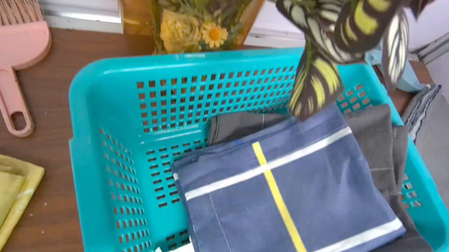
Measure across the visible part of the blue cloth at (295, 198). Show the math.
Physical span ~ 21.2 cm
Edge pixels: (190, 237), (369, 171)
Apparent span = sqrt((369 - 190)**2 + (237 - 171)**2) = 191 px
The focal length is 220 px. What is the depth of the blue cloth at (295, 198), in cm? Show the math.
Distance = focal length * physical span / apparent span = 220 * 21.2 / 191 = 24.4 cm
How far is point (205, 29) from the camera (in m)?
0.207
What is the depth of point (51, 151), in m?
0.244
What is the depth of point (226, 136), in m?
0.298
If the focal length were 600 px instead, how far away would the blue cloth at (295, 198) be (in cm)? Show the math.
Distance = focal length * physical span / apparent span = 600 * 21.2 / 191 = 66.6 cm
